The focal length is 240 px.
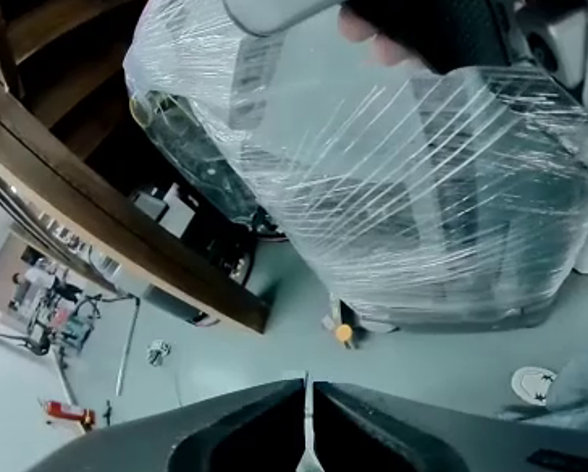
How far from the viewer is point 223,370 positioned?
3.787 ft

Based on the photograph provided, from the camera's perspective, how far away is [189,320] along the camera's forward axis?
133.8cm

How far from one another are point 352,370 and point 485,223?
2.506 ft

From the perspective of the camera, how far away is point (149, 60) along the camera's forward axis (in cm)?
28.2

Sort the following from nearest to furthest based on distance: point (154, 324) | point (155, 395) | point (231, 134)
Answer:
point (231, 134)
point (155, 395)
point (154, 324)

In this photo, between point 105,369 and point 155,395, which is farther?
point 105,369

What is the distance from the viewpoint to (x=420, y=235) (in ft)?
1.268

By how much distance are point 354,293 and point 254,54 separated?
57.8cm

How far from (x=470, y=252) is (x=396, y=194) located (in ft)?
0.657

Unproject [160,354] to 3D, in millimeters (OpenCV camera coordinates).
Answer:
(-936, 800, 1465)

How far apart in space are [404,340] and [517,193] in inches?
28.48

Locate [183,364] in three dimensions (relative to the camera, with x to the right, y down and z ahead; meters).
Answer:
(-0.696, 0.778, 1.321)

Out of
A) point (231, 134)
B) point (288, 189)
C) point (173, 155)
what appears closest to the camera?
point (231, 134)

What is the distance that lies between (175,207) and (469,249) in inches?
46.74

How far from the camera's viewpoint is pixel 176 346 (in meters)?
1.443

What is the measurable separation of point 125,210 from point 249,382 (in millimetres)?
912

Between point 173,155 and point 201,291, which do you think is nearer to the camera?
point 173,155

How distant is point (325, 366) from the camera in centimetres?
91.8

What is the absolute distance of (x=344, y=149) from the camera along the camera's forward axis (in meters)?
0.306

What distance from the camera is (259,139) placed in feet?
1.069

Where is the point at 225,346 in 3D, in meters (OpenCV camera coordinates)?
(-0.384, 0.602, 1.238)

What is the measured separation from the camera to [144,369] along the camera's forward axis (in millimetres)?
1486

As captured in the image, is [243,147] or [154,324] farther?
[154,324]
